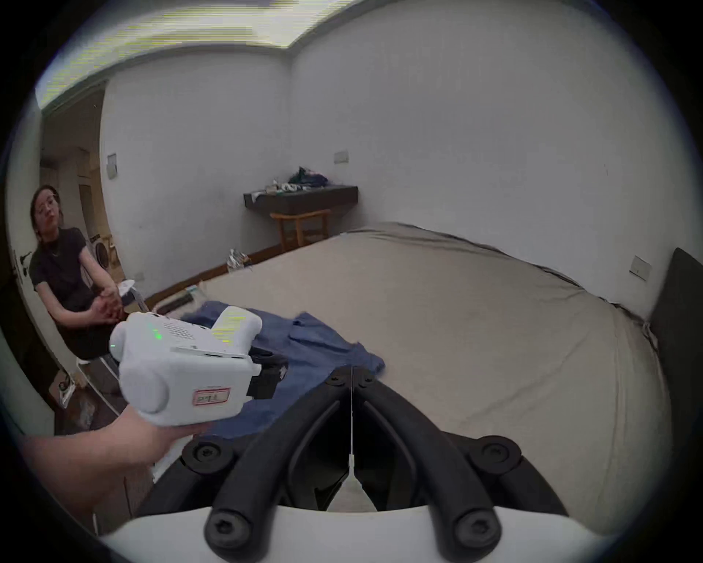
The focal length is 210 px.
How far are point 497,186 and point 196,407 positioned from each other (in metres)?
1.320

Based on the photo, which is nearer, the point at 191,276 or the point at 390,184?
the point at 390,184

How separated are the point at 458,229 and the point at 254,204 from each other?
159.7 centimetres

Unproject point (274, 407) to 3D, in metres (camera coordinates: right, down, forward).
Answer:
(-0.138, 0.226, 0.317)

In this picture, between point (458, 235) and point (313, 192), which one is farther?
point (313, 192)

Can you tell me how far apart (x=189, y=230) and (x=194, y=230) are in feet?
0.143

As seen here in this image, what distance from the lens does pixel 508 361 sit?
15.04 inches

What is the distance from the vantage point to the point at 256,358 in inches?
8.84

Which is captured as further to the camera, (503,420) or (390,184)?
(390,184)

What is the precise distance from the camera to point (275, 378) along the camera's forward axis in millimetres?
234

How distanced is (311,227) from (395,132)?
94.6 cm

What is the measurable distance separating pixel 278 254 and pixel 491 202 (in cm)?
195.8

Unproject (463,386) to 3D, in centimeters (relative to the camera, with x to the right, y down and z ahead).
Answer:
(22.6, 21.0, 34.8)

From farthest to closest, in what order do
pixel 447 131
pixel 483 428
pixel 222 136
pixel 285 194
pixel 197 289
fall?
pixel 222 136, pixel 285 194, pixel 447 131, pixel 197 289, pixel 483 428

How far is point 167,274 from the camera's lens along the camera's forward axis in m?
1.435

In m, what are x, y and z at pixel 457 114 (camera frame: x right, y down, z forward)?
(0.591, -0.930, 0.811)

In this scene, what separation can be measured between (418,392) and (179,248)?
2.094 metres

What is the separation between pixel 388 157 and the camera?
124.2 cm

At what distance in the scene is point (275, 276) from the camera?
2.541 ft

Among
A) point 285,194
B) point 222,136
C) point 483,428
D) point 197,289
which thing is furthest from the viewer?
point 222,136

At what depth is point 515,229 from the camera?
876 millimetres

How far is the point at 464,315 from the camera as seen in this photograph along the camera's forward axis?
21.49 inches

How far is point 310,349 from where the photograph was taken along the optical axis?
45.1 centimetres
